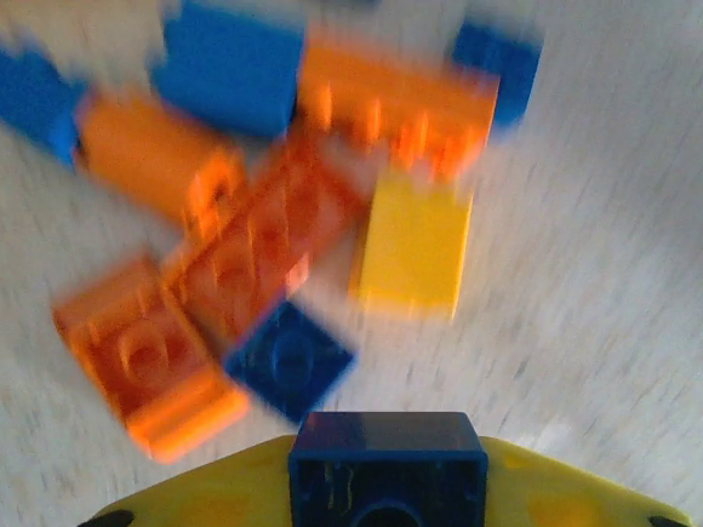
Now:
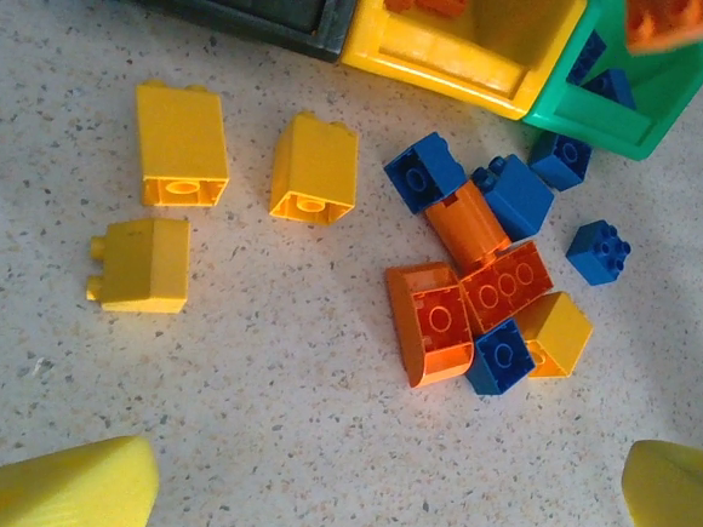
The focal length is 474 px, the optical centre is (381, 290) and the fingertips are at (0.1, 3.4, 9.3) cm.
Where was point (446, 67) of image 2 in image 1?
out of view
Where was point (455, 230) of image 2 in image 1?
[138, 186]
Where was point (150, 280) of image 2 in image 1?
out of view
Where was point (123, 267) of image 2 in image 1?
out of view
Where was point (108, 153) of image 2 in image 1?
out of view
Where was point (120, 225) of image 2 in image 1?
out of view
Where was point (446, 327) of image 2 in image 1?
[160, 370]
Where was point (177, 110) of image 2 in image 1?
out of view
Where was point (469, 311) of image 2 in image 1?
[197, 323]
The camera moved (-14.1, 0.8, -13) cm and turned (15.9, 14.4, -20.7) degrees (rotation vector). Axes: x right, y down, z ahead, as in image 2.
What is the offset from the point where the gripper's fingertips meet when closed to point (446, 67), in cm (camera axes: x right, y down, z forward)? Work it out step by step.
Same point in image 1: out of view, so can't triangulate
Estimated depth ≈ 25.0 cm
Right of the camera ≈ 3.5 cm
Down from the camera ≈ -11.9 cm
Offset = (right, down, depth) - fingertips = (3.5, -11.9, 25.0) - (0.1, 3.4, 9.3) = (3.4, -15.3, 15.7) cm
If I closed now, would that point be between the fingertips? no
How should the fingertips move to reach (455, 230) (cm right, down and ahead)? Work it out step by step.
Same point in image 1: (138, 186)
Lens distortion: small
With the camera's turn undone = (138, 186) rotated by (-15.9, -14.4, 20.7) degrees = (21, 200)
Disparity in x = 21 - 455 = -434 px
Pixels from centre = 21 - 381 = -360 px
Depth = (focal length * move right - pixels from centre * move ahead) / disparity = (474 * (-14.1) - (-360) * (-13)) / (-434) = (-6683.4 - 4680) / (-434) = -11363.4 / (-434) = 26.2 cm
Right of the camera = (x - centre x) * depth / focal length = (455 - 381) * 26.2 / 474 = 4.1 cm
Down from the camera = (y - centre y) * depth / focal length = (230 - 290) * 26.2 / 474 = -3.3 cm
Offset = (right, down, depth) - fingertips = (4.1, -3.3, 26.2) - (0.1, 3.4, 9.3) = (4.0, -6.7, 16.9) cm
If I closed now, would that point be between the fingertips? no
